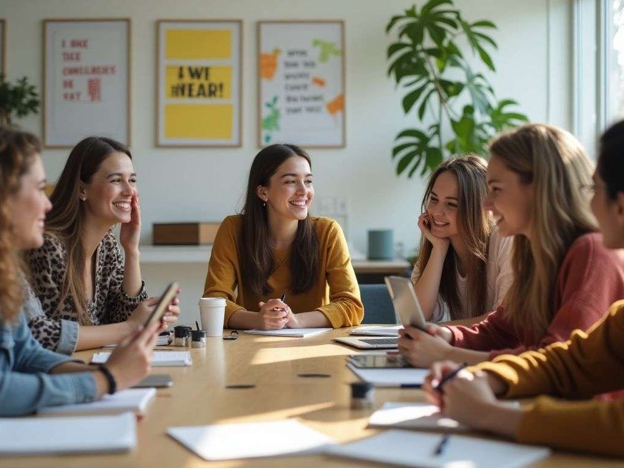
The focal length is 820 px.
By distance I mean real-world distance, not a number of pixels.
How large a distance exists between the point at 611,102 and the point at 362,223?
1.53 meters

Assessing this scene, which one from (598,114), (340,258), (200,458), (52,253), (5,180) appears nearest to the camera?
(200,458)

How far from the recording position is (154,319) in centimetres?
150

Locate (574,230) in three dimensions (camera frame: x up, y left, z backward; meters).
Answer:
(0.01, -0.57, -1.82)

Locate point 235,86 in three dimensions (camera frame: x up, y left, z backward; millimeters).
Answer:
(885, 458, -4896)

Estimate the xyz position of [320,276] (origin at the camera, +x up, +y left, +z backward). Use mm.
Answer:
(-155, -30, -3011)

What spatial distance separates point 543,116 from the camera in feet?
16.3

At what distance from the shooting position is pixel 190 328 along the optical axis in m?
2.32

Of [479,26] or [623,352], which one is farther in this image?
[479,26]

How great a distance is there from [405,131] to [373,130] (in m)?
0.31

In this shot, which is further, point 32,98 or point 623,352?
point 32,98

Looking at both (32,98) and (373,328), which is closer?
(373,328)

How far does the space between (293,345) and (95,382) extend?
90 centimetres

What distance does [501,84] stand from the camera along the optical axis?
4.98 m

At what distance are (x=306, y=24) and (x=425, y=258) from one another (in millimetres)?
2388

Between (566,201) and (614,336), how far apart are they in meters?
0.39

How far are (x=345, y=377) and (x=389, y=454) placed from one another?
618mm

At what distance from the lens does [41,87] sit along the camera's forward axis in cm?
487

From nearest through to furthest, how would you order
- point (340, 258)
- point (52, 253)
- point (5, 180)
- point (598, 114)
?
point (5, 180) → point (52, 253) → point (340, 258) → point (598, 114)

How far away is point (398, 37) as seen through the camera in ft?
15.8

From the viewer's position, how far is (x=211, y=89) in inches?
193

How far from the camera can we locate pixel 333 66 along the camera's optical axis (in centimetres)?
490

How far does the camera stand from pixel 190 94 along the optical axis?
4897 millimetres
